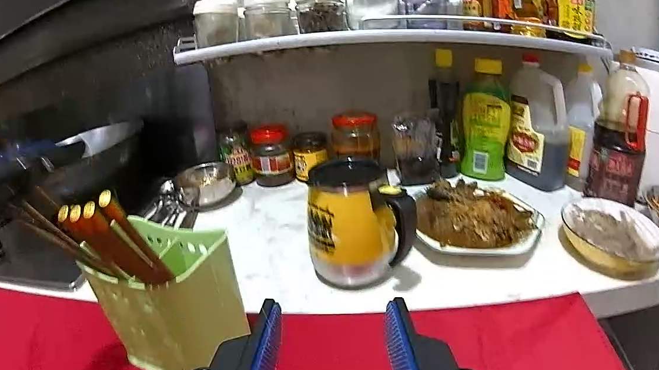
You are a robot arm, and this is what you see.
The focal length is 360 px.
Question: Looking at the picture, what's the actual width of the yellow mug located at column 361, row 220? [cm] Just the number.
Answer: 11.7

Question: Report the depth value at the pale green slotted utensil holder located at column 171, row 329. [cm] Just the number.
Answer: 25.6

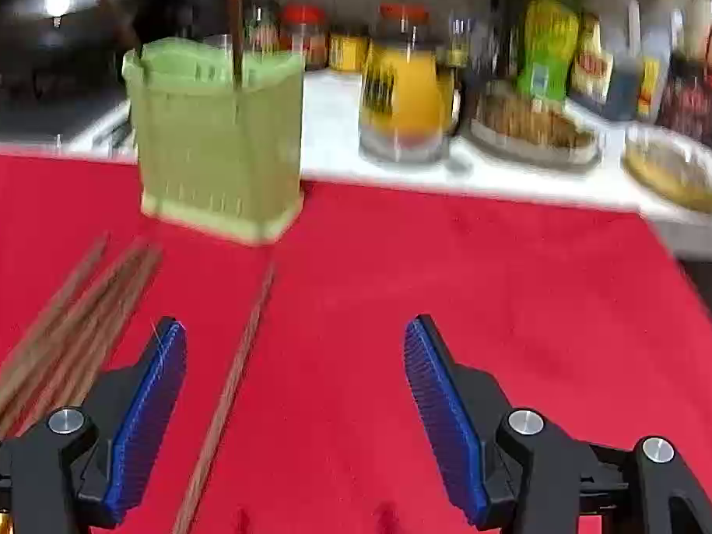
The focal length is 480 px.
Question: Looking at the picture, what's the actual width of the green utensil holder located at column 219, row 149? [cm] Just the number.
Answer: 14.0

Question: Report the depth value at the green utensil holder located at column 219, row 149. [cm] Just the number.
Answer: 36.5

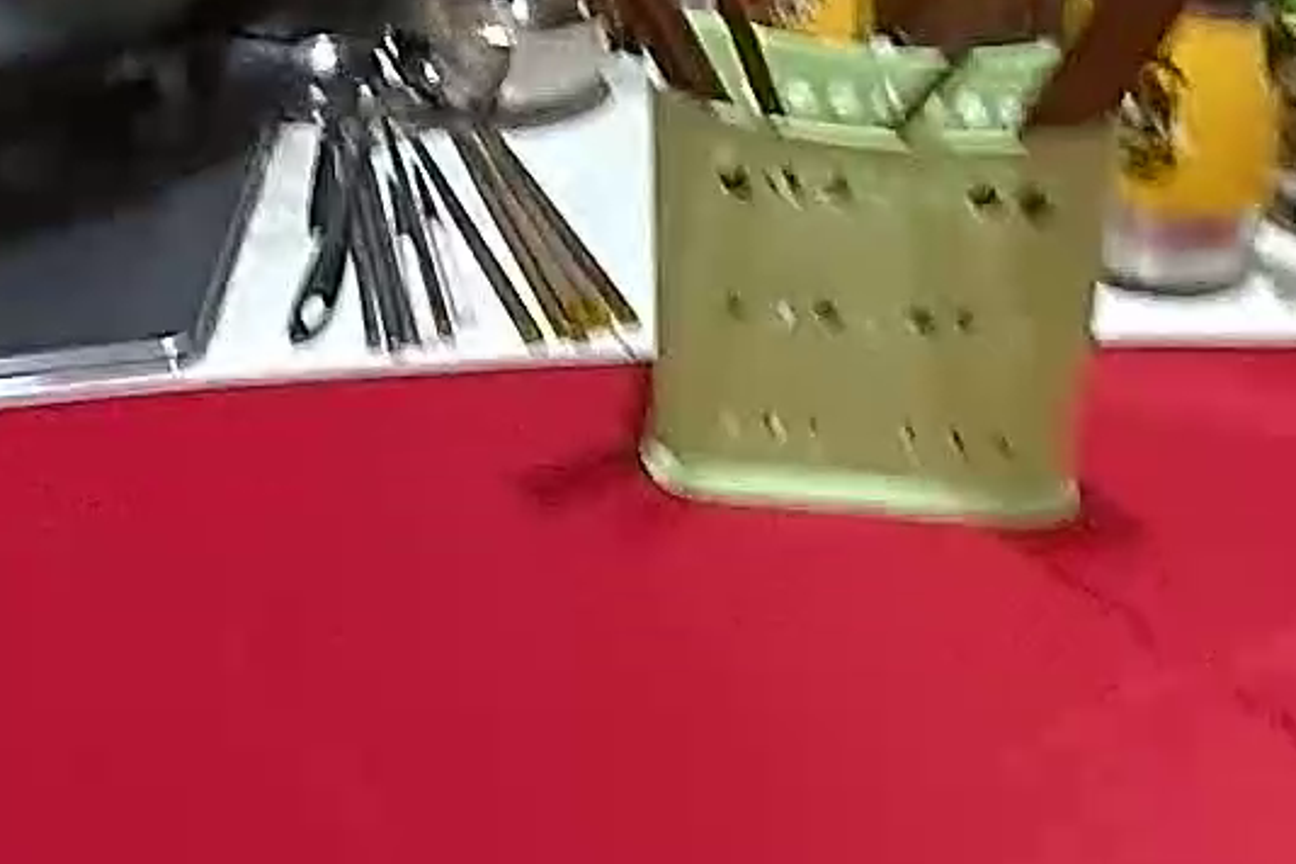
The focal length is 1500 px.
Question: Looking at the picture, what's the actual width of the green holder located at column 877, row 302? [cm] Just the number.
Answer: 13.1

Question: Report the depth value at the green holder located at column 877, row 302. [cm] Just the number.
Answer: 43.2

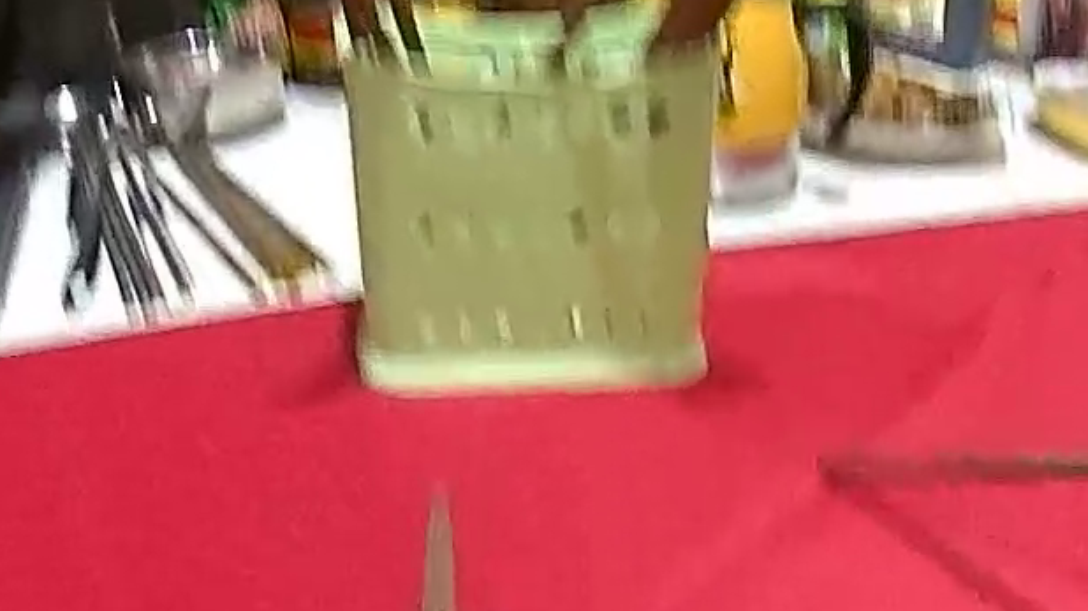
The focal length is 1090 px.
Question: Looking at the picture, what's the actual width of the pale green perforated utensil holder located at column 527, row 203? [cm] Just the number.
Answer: 13.2

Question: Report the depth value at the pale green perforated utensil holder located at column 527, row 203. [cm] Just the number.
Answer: 39.3

